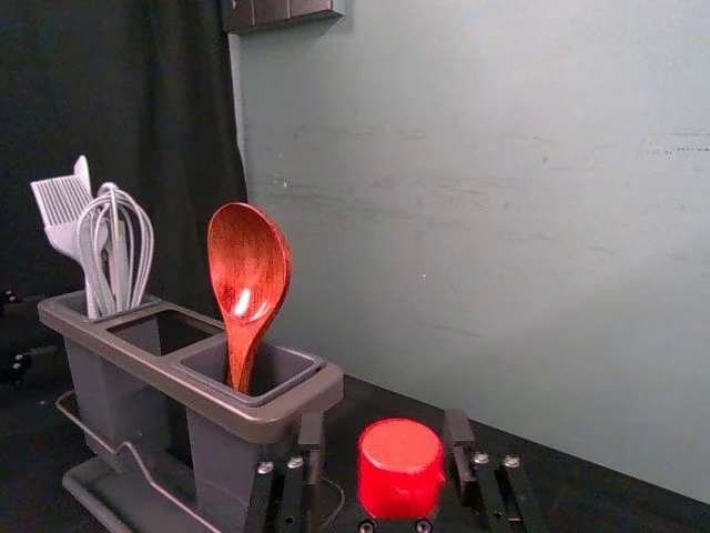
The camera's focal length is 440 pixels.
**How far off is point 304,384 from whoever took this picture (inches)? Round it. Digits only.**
8

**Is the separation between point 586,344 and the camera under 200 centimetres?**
Yes.

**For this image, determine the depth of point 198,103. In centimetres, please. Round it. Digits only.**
88

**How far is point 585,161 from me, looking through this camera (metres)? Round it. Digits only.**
0.61

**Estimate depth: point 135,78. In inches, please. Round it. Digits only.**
32

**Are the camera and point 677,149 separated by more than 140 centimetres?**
No.

